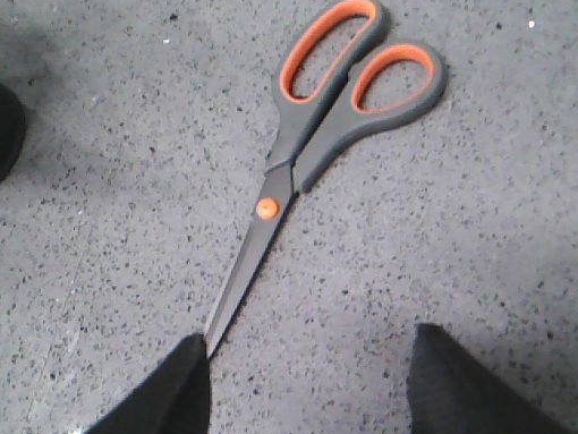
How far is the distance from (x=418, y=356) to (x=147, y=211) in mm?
201

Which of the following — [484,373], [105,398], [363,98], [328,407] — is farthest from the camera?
[363,98]

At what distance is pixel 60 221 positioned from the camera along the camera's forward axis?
0.289m

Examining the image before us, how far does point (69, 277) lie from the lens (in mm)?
277

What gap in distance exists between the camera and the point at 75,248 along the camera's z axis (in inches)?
11.10

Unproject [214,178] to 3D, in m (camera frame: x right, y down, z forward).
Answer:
(-0.037, -0.019, 0.280)

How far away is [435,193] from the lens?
0.252 meters

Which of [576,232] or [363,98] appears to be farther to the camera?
[363,98]

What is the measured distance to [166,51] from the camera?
31.3 centimetres

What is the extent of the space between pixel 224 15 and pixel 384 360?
0.206m

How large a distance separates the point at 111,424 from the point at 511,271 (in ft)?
0.635

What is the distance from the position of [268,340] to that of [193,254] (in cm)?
5.6

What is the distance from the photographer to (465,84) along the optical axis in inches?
10.54

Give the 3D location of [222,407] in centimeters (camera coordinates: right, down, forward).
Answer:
(-2.8, 8.2, 24.1)

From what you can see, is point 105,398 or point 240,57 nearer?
point 105,398

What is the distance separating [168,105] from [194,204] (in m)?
0.061

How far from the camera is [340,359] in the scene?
0.237 metres

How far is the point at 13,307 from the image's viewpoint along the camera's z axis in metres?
0.278

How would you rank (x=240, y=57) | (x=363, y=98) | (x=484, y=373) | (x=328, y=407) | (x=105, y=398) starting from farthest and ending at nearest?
(x=240, y=57), (x=363, y=98), (x=105, y=398), (x=328, y=407), (x=484, y=373)

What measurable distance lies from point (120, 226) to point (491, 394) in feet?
0.752

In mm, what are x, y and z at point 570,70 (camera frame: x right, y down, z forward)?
(132, -69, 258)

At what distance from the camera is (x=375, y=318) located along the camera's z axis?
0.239 meters

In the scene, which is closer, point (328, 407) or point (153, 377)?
point (153, 377)
